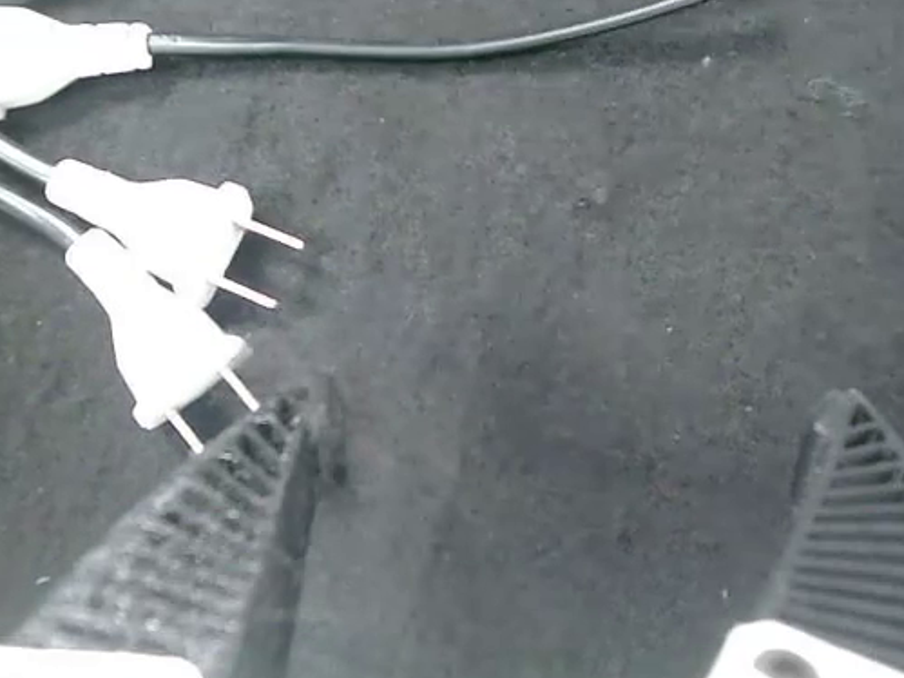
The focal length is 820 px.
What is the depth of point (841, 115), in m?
0.165
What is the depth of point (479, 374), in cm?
16.0
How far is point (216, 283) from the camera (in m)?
0.158
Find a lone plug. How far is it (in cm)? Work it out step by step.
Pixel: (20, 55)
Edges: (17, 107), (32, 12)
Size in the image = sqrt((32 - 17)**2 + (107 - 12)**2) = 96 px
Physical size ~ 2.0 cm
Distance = focal length * physical size / size in the image = 820 * 2.0 / 96 = 17.1 cm
